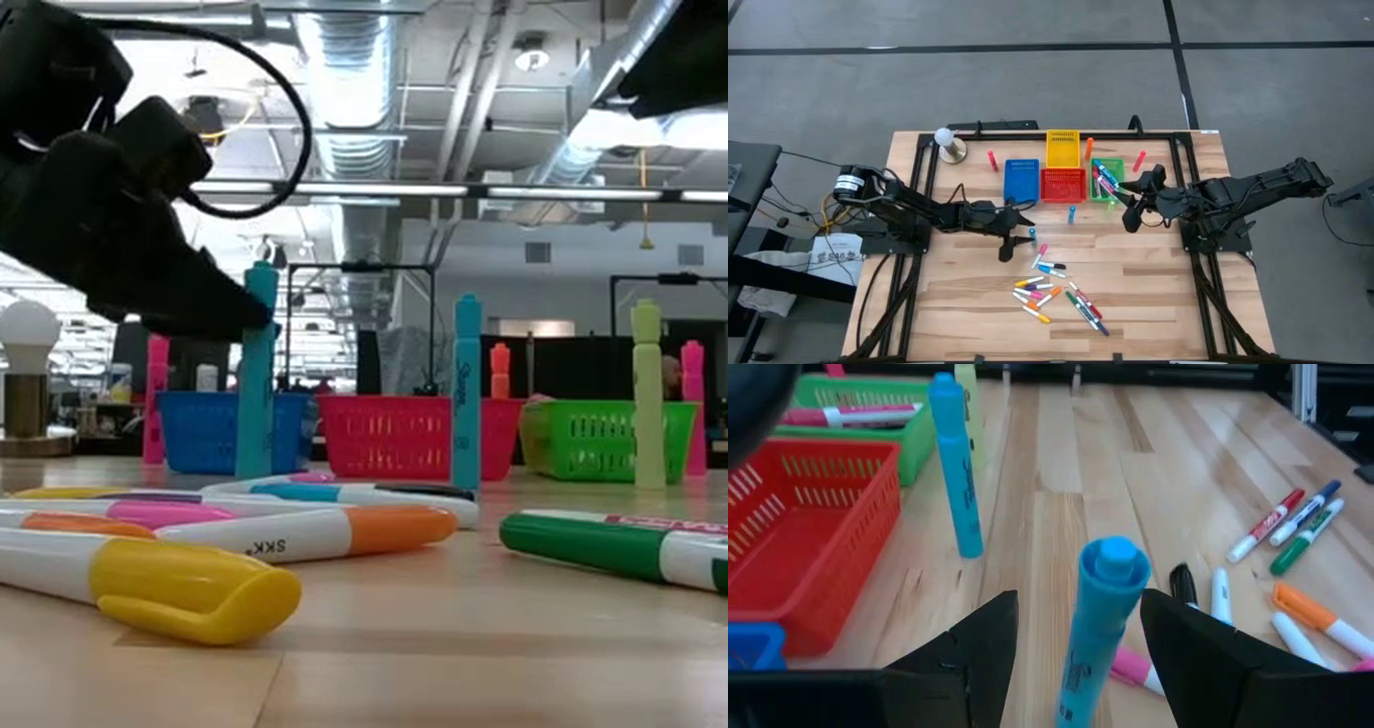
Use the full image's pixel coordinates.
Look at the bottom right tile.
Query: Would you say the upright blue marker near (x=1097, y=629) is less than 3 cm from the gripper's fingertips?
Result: Yes
